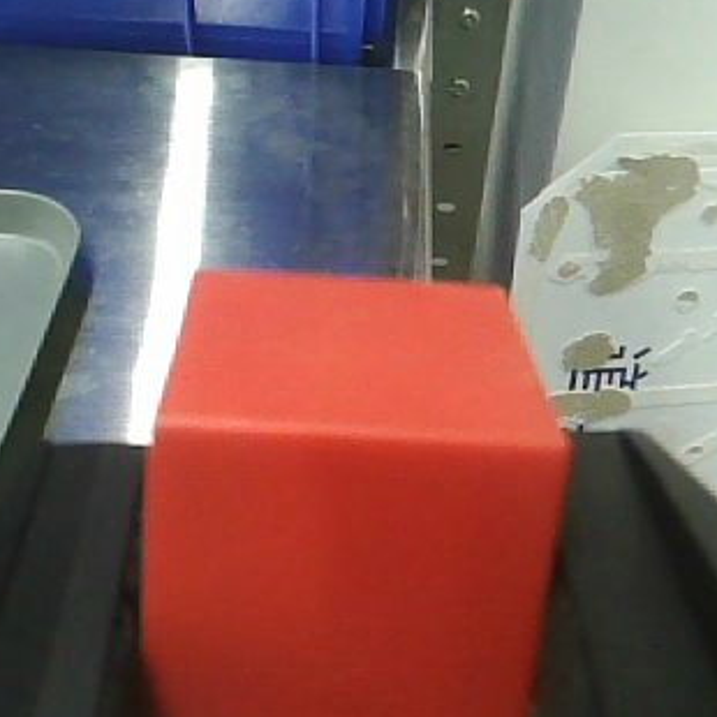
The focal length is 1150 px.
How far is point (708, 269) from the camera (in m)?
0.89
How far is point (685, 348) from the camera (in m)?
0.93
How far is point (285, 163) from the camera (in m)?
0.51
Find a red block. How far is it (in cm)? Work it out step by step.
Location: (361, 452)
Endpoints: (147, 513), (553, 537)
Span in pixels = sqrt((553 - 147)**2 + (537 - 513)**2) = 407 px
Actual span ~ 3.2 cm
Depth = focal length * actual span / span in pixels = 1150 * 3.2 / 407 = 9.0 cm
